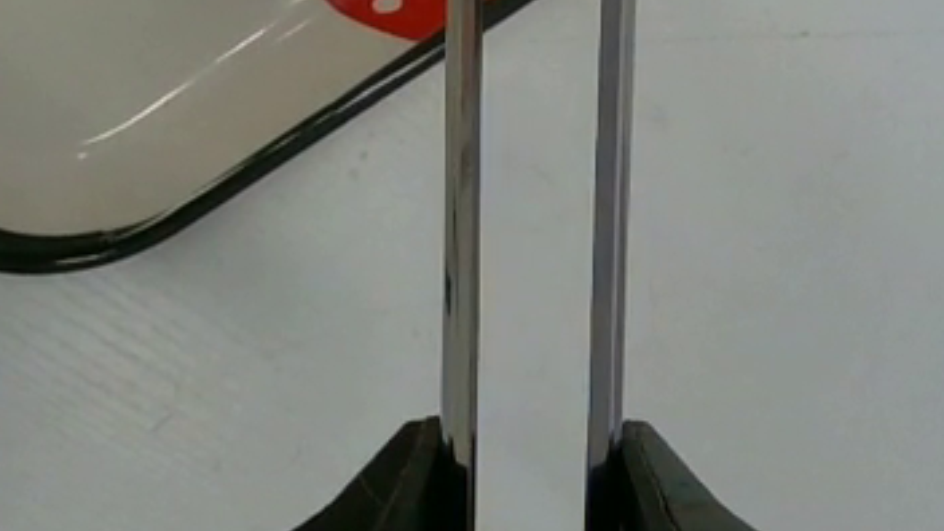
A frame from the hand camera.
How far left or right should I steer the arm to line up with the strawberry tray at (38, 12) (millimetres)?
Probably 100 mm left.
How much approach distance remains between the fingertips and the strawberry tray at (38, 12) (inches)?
Something like 3.8 in.
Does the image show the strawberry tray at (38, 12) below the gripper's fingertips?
No.
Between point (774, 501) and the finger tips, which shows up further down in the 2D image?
Point (774, 501) is further down in the 2D image.
